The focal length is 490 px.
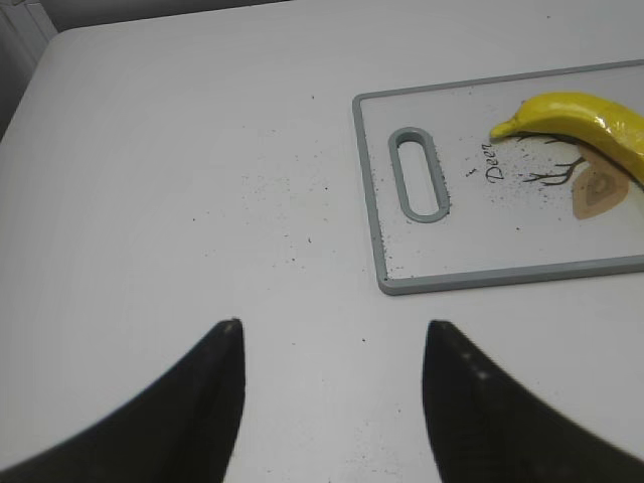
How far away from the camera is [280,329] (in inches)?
14.23

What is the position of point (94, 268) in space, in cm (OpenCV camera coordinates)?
(-19.1, 3.5, 41.1)

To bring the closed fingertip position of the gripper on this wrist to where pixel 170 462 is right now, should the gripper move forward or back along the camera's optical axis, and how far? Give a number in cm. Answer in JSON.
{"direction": "back", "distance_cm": 5.0}

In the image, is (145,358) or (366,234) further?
(366,234)

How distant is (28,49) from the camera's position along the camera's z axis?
64.4cm

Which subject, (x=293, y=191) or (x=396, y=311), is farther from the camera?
(x=293, y=191)

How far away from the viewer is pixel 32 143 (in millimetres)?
515

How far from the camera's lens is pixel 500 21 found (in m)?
0.559

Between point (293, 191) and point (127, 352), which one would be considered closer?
point (127, 352)

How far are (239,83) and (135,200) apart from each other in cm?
17.9

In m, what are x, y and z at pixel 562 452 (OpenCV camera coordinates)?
(0.032, 0.031, 0.068)

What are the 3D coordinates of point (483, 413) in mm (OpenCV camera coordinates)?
(26, 30, 80)

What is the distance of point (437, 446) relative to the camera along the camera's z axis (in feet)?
0.353

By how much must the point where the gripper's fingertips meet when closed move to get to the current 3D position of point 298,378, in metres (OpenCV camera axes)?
(-0.021, 0.072, 0.218)

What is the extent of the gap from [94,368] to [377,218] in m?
0.241

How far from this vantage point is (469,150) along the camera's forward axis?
0.439 metres

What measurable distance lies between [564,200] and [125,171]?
1.285 feet

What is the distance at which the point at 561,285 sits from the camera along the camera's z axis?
361 millimetres

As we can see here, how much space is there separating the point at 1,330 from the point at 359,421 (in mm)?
283

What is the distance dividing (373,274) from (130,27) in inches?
18.76

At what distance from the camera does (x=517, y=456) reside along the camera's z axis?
0.067m

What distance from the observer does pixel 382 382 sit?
33.1 cm

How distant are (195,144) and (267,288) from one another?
7.35 inches

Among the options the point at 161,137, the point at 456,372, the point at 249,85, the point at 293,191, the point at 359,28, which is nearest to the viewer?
the point at 456,372

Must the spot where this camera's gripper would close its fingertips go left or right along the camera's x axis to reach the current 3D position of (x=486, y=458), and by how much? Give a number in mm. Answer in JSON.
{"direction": "right", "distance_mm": 23}

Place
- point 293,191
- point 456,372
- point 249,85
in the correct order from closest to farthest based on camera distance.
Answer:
point 456,372 < point 293,191 < point 249,85

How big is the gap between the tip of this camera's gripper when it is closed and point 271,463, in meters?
0.224
